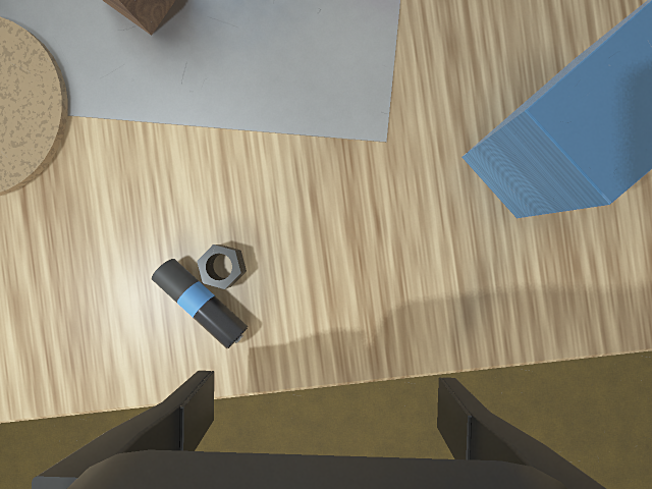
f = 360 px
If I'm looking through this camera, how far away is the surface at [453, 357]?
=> 0.175 m.
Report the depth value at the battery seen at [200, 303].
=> 0.167 m.
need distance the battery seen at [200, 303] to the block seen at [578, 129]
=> 0.162 m.
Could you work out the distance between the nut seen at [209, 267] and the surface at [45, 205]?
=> 0.094 m.
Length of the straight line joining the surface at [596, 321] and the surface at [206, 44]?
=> 0.235 m.
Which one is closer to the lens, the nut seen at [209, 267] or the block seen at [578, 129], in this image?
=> The block.
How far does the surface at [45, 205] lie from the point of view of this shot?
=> 0.185 m.
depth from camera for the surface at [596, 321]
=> 0.171 m.
